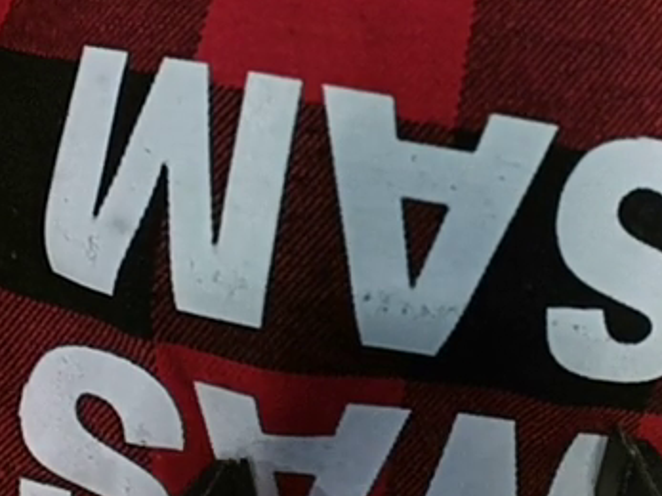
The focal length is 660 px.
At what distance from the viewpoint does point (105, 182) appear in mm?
99

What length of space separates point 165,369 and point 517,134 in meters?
0.064

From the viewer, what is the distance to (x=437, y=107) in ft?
0.304

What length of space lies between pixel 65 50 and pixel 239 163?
3.6 cm

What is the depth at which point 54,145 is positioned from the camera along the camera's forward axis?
0.100 meters

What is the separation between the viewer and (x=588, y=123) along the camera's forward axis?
0.090m

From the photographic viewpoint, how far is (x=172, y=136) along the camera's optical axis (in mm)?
97

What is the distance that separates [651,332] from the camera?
0.090 m

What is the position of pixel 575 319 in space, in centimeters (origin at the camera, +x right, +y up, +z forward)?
(3.5, -1.1, 9.2)

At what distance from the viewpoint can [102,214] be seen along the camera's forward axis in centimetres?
9.9

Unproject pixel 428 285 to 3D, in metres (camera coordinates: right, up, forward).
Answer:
(0.014, -0.005, 0.094)

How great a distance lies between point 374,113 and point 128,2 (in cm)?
4.4

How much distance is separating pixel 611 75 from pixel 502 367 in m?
0.046

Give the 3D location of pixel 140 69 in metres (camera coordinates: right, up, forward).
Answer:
(-0.030, 0.027, 0.098)

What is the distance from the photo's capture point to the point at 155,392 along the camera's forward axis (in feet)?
0.326

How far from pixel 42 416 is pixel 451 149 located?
0.258 feet

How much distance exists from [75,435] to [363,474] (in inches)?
1.84

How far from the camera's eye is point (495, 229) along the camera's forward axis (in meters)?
0.092
